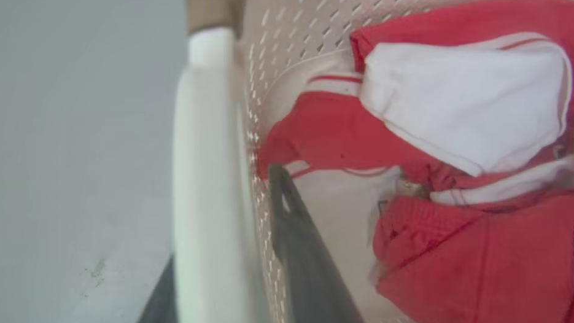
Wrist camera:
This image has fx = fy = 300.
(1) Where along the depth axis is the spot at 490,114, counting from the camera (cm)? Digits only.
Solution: 22.3
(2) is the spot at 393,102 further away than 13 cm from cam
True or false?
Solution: True
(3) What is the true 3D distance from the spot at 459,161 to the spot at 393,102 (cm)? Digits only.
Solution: 6.8
